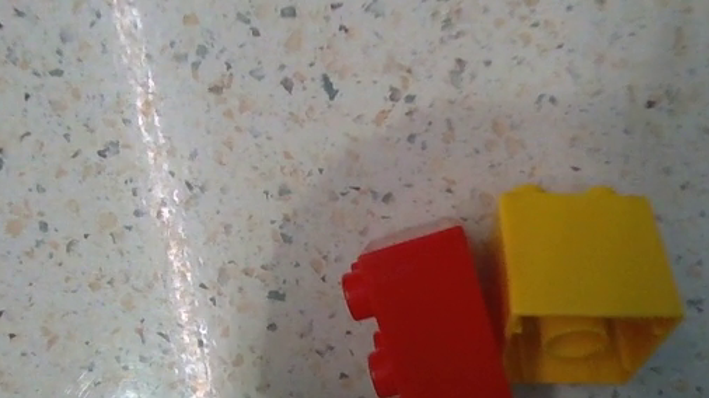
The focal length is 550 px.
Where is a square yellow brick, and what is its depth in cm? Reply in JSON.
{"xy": [587, 286], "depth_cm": 10.2}
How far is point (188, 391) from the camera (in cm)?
12.7
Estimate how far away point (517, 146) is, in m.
0.123
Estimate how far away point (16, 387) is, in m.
0.125
